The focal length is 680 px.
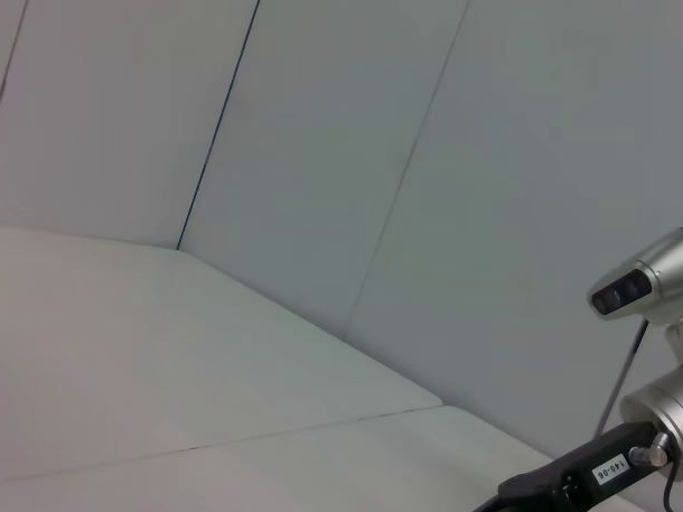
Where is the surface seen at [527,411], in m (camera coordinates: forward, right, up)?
(0.851, 0.231, -0.193)

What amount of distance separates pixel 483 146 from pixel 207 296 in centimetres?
43.5

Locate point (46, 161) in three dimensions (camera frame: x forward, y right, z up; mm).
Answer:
(945, -405, 129)

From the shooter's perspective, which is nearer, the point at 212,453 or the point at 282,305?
the point at 212,453

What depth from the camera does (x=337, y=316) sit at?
101.9cm

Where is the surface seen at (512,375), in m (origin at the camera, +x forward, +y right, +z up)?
(0.866, 0.216, -0.152)

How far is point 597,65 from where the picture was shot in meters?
0.84

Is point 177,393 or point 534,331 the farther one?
point 534,331

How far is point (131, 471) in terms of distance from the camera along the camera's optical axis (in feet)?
1.52

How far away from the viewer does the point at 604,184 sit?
822 mm

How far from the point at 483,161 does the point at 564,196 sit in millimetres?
119

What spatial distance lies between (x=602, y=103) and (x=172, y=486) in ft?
2.16

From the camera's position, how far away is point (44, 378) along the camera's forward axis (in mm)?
552

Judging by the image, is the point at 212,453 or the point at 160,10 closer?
the point at 212,453

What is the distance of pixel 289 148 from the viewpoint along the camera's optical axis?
1086 millimetres

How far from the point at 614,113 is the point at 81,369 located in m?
0.65

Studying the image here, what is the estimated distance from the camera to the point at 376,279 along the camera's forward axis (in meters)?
0.98

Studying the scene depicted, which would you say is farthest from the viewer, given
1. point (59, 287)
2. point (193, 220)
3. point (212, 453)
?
point (193, 220)

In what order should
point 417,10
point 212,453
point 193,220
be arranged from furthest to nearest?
point 193,220 → point 417,10 → point 212,453

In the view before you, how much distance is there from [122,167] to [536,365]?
662 mm

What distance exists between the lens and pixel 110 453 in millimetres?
477

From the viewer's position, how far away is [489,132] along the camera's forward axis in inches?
35.71

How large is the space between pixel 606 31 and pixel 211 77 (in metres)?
0.59
